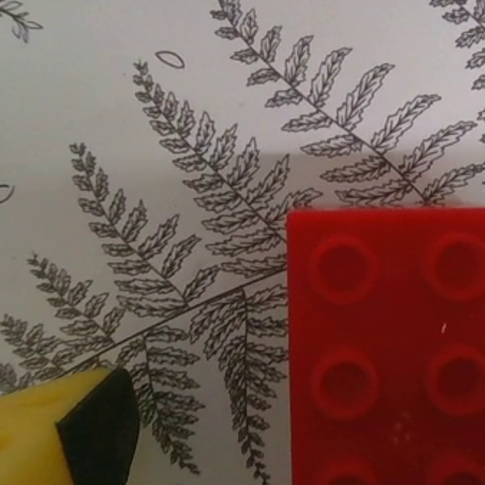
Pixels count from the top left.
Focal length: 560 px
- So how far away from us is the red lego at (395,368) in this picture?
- About 8.0cm.
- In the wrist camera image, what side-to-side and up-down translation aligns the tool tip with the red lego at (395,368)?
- 0.9cm right / 1.4cm up.
